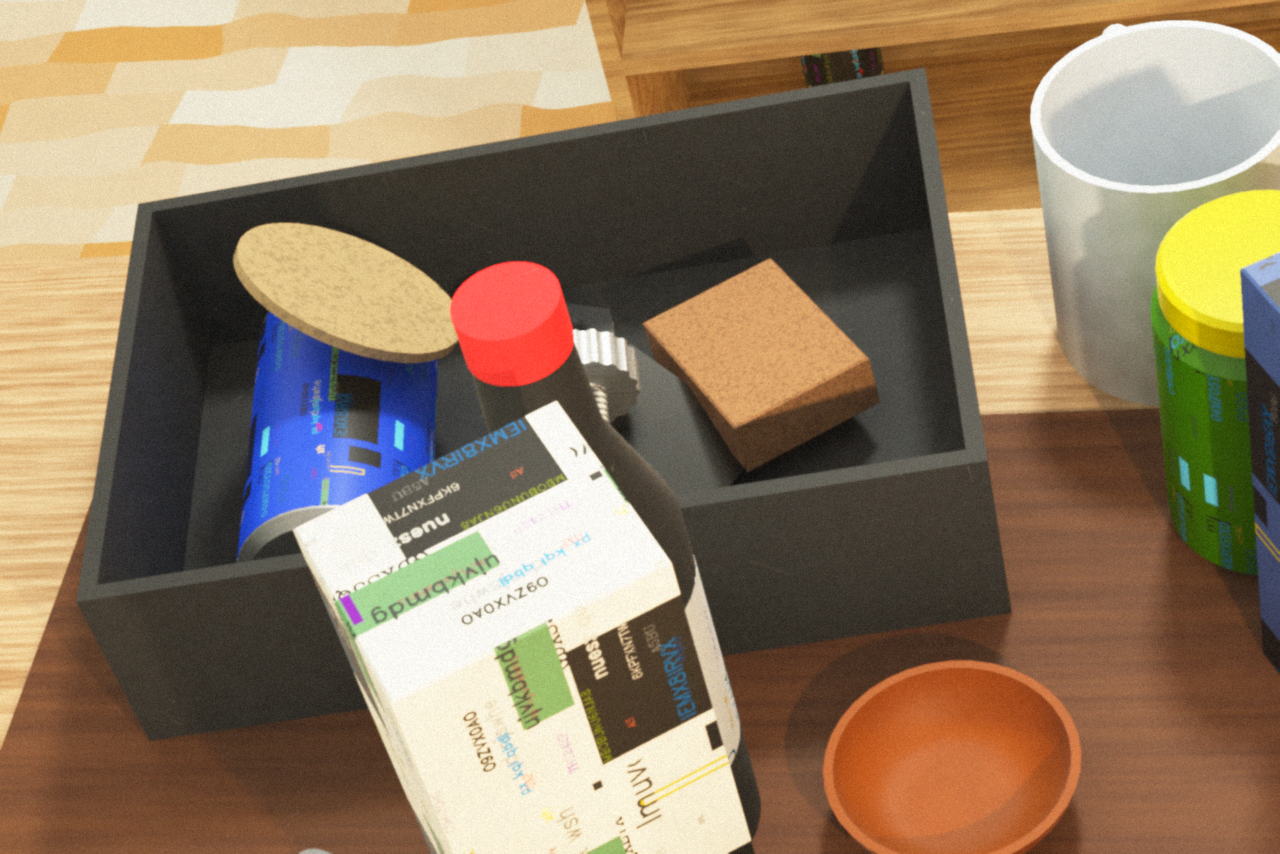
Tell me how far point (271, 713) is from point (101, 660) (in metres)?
0.079

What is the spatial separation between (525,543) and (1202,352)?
0.901 feet

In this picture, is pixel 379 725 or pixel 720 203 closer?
pixel 379 725

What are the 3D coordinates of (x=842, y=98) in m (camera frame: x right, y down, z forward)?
(0.074, -0.120, 1.014)

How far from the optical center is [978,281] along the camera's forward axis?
3.418ft

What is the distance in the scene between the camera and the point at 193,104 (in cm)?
281.5

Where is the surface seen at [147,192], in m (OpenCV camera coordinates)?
(-0.485, -0.231, 2.729)

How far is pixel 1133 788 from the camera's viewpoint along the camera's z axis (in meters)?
0.866

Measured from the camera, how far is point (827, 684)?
91.9 centimetres

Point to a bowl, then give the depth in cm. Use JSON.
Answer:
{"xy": [952, 762], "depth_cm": 88.2}

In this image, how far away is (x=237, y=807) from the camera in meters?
0.933

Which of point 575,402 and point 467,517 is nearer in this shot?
point 467,517

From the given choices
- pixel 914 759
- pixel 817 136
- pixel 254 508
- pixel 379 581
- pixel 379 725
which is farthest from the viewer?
pixel 817 136

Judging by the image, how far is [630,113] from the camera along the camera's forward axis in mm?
2345

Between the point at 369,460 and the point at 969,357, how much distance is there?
0.206m

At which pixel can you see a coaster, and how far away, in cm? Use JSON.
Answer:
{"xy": [346, 292], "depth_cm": 98.1}

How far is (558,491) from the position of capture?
680 millimetres

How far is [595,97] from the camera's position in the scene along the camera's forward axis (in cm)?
269.3

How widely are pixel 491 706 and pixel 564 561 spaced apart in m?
0.039
